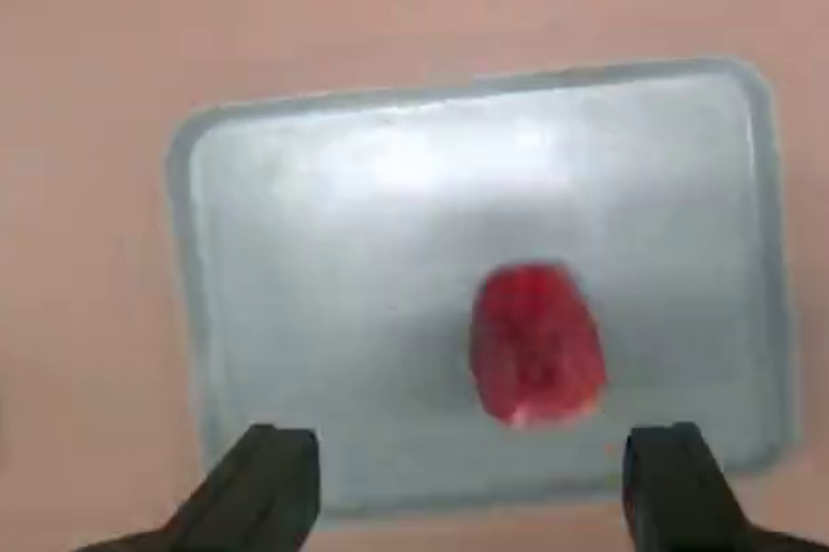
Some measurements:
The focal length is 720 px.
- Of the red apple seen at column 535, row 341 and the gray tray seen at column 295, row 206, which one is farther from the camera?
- the gray tray
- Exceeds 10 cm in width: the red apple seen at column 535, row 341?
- no
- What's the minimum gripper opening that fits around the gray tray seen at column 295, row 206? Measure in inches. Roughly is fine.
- 10 in
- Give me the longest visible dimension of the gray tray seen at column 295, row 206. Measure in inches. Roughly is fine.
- 14 in
